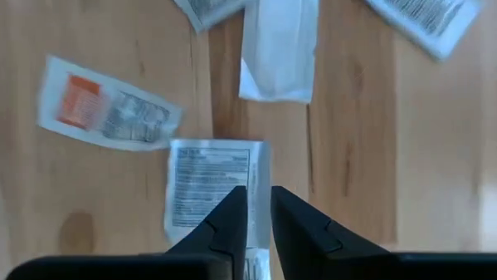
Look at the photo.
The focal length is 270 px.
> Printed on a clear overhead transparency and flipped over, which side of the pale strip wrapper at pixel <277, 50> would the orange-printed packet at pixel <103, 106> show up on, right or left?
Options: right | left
right
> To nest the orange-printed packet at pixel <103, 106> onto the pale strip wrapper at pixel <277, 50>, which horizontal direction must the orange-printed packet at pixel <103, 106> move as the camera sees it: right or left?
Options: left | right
right
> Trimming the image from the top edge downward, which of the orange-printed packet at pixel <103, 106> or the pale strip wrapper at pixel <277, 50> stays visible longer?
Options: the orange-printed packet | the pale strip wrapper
the orange-printed packet
